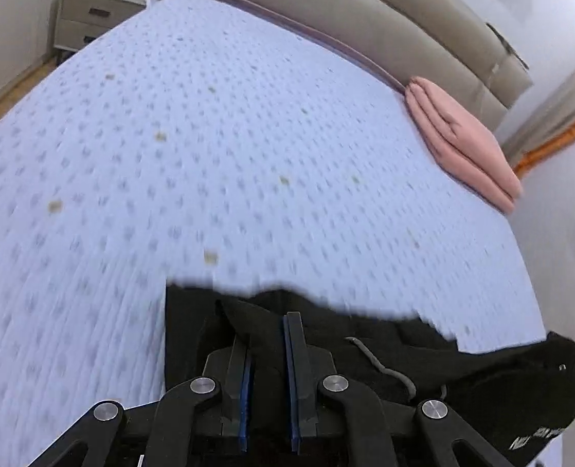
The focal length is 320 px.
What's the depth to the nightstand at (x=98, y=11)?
about 38.6 in
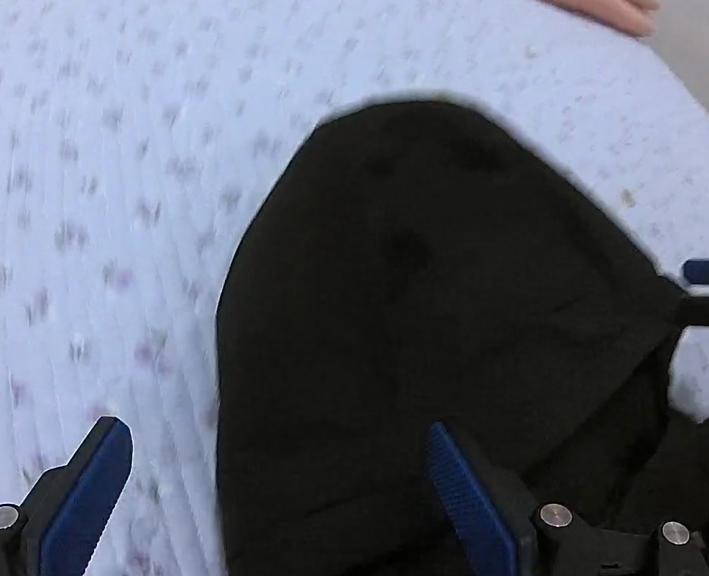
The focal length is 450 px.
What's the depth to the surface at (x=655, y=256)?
about 13.6 in
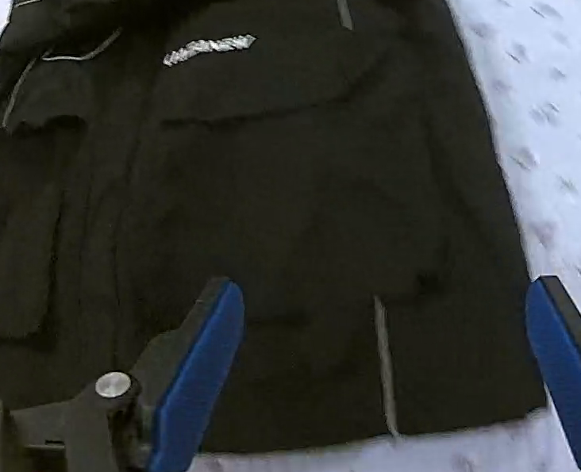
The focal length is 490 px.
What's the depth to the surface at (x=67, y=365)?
about 12.0 in
